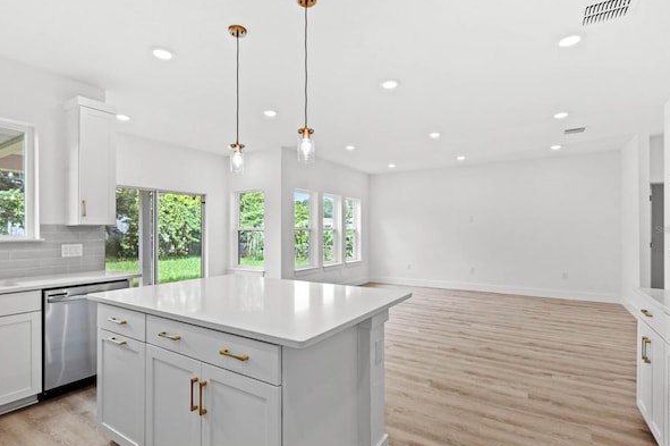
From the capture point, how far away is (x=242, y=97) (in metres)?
3.64

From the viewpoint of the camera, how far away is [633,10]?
2.22m

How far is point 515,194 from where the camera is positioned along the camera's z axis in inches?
273

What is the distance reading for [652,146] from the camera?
5262mm

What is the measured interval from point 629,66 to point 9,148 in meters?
5.26

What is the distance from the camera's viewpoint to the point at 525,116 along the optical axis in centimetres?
428

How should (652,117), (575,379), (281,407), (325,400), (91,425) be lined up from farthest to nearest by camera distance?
(652,117), (575,379), (91,425), (325,400), (281,407)

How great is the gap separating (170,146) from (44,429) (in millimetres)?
4142

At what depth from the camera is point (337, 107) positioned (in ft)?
13.0

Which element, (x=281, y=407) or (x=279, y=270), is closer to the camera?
(x=281, y=407)

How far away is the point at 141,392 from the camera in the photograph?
1749 millimetres

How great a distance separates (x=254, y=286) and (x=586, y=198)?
6547mm

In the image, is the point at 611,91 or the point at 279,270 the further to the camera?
the point at 279,270

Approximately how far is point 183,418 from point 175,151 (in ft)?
15.6

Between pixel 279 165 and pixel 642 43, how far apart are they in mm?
4462

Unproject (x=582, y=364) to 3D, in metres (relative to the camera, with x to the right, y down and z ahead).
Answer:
(2.36, 1.36, 3.29)

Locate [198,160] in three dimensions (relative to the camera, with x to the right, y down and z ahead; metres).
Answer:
(-2.29, -1.05, 5.84)

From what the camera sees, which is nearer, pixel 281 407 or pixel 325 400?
pixel 281 407

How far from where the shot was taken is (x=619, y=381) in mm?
2912

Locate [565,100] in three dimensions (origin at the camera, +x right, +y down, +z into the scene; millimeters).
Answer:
(2483, -1318, 3773)

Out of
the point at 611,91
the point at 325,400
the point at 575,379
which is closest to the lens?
the point at 325,400

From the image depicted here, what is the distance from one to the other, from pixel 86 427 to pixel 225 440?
4.82 ft

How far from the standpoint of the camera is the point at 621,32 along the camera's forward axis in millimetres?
2460
